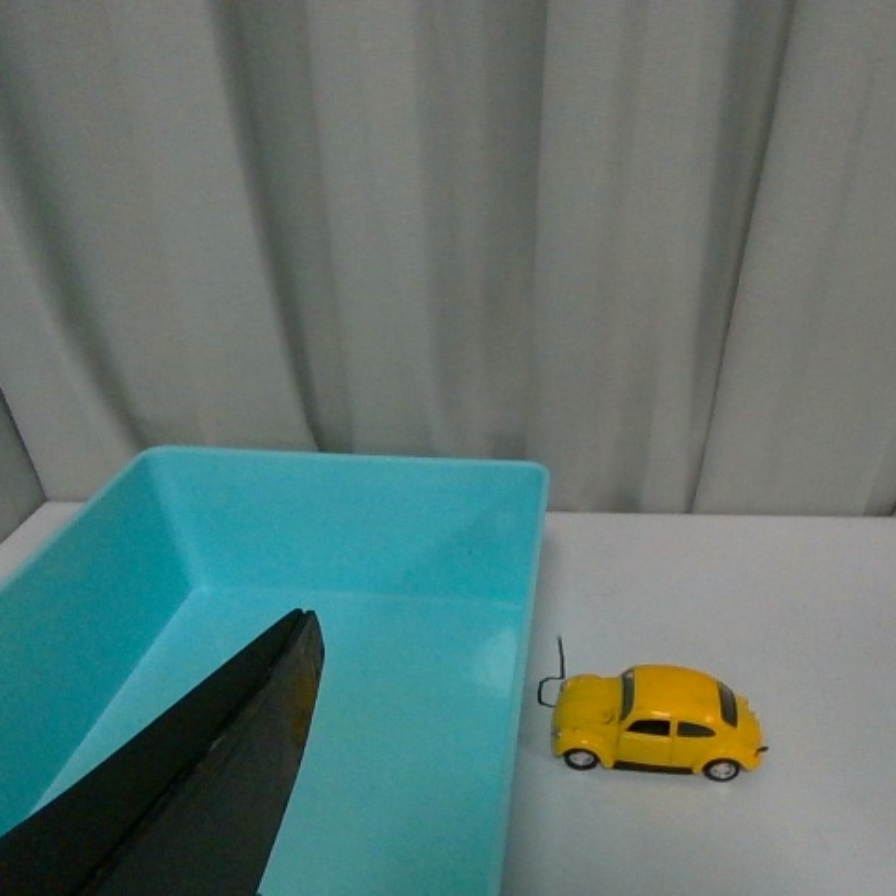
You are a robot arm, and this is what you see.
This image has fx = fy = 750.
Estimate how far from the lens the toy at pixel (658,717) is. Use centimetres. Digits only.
35.5
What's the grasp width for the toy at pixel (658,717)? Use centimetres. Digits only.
5.2
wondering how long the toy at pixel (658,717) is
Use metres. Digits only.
0.104
